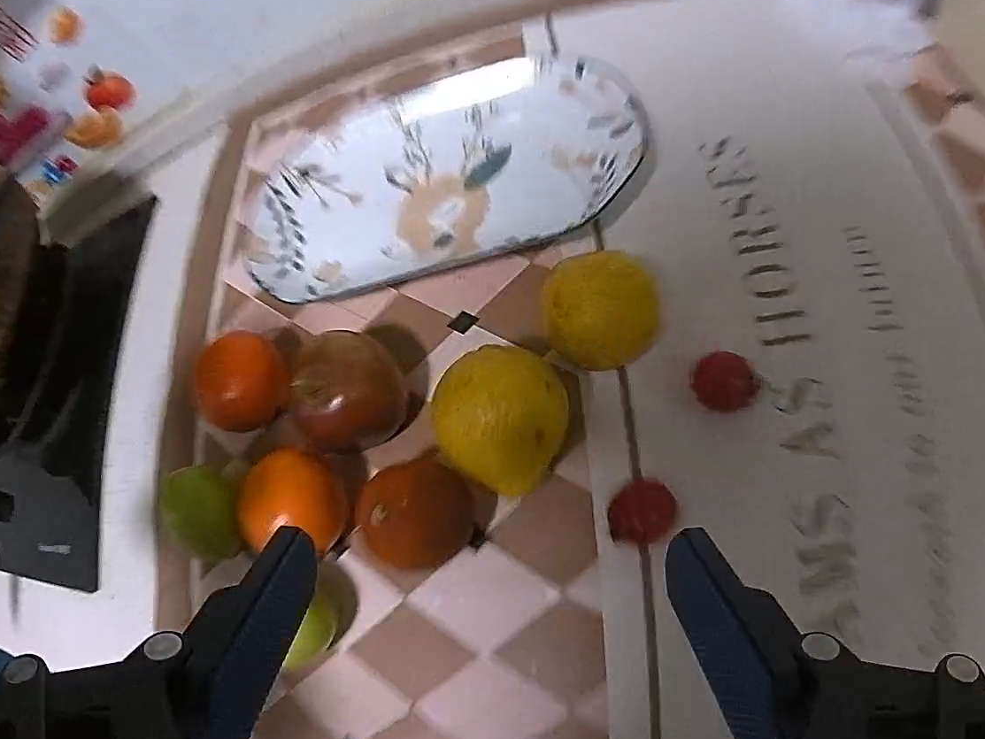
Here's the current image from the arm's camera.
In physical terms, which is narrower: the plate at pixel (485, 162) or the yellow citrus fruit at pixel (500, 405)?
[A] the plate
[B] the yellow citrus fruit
[B]
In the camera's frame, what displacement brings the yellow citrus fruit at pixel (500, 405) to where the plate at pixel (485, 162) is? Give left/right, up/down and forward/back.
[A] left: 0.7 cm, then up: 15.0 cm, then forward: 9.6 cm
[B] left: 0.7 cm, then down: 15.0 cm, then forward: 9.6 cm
[A]
